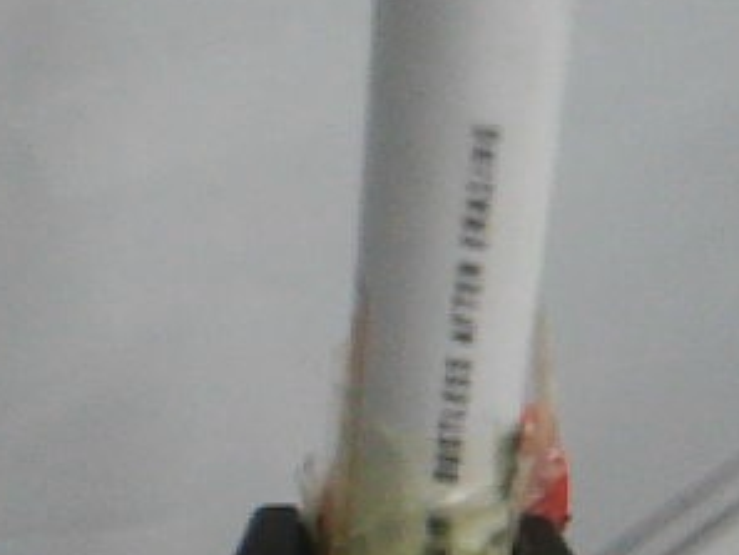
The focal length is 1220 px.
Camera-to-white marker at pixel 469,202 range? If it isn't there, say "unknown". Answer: 8 cm.
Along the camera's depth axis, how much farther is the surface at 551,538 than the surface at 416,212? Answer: 2 cm.
